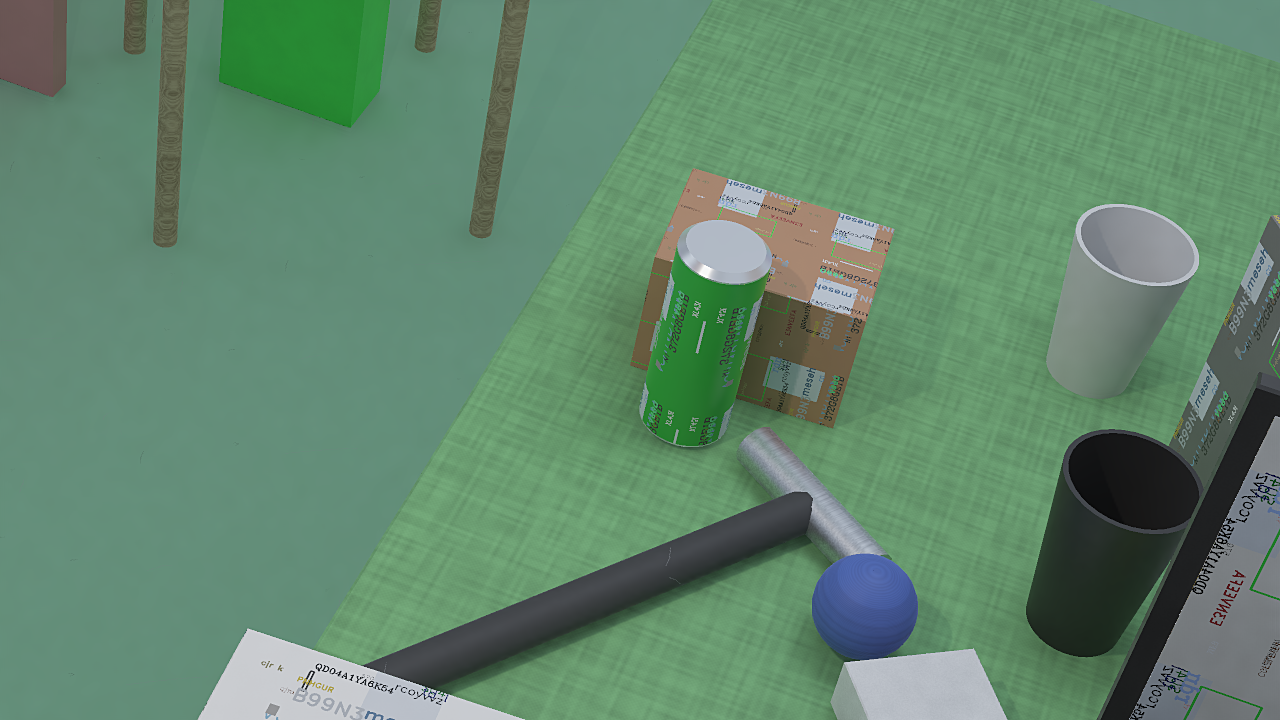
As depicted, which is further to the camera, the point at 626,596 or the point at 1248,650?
the point at 626,596

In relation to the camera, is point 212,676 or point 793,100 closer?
point 793,100

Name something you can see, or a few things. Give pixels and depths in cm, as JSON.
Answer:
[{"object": "ball", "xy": [864, 606], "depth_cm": 125.2}]

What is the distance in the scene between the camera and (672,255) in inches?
54.22

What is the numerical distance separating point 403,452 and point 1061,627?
1.409 m

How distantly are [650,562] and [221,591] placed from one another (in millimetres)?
1240

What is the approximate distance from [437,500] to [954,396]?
0.338 metres

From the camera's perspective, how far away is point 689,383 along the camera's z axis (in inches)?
53.17

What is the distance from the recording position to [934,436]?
1432 mm

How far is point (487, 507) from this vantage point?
132.7 cm

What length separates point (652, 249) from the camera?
1517mm

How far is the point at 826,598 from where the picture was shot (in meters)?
1.263

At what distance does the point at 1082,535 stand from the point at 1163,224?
28.1 centimetres

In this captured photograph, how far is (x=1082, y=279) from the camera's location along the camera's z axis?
1.429m

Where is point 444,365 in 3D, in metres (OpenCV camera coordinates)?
(-0.224, 0.006, 2.741)

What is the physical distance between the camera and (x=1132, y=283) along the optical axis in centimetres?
140.6

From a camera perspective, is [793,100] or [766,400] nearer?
[766,400]

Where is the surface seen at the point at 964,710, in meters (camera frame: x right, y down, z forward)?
(0.167, 0.180, 1.231)
